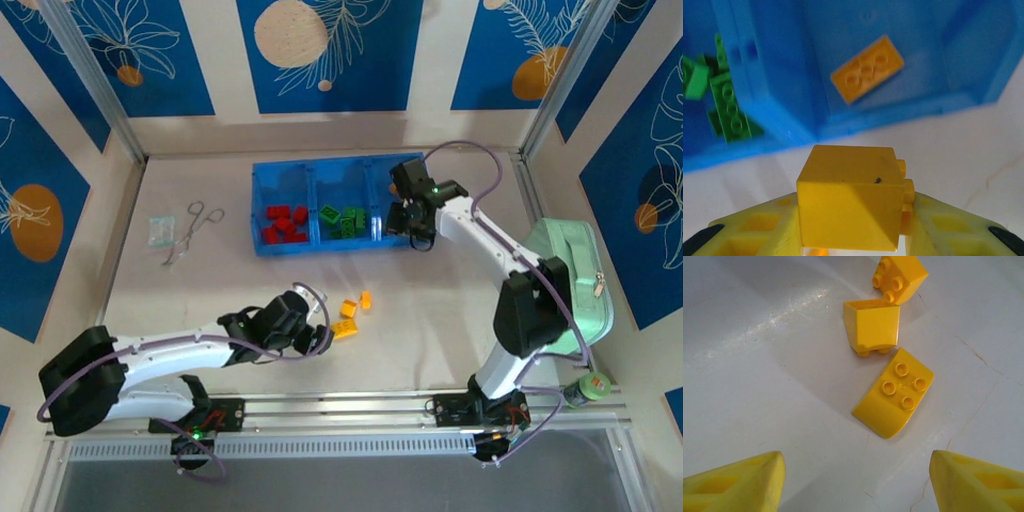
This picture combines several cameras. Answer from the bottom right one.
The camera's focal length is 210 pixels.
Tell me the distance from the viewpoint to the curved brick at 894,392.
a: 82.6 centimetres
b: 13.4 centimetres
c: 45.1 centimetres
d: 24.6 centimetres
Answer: b
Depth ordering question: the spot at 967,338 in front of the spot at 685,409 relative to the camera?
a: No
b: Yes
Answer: a
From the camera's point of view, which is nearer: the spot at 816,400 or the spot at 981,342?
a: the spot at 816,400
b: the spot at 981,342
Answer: a
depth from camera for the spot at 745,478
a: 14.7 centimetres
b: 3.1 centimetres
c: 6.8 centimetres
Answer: c
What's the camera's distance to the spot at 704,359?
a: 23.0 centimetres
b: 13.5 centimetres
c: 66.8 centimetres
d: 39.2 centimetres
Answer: b
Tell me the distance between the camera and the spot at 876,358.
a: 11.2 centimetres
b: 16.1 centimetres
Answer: b
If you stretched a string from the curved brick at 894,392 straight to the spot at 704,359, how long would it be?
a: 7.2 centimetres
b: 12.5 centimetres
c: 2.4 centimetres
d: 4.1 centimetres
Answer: b
